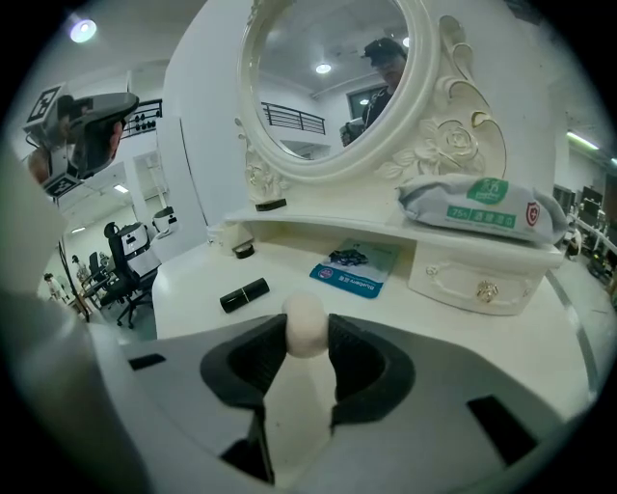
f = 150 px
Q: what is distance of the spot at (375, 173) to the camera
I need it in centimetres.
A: About 23.5cm
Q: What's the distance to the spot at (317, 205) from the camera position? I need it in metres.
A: About 0.326m
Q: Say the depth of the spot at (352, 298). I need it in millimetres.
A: About 179mm
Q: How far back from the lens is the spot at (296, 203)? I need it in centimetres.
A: About 38.2cm
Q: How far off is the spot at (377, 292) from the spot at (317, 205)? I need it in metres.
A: About 0.227m
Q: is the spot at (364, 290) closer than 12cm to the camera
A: Nope
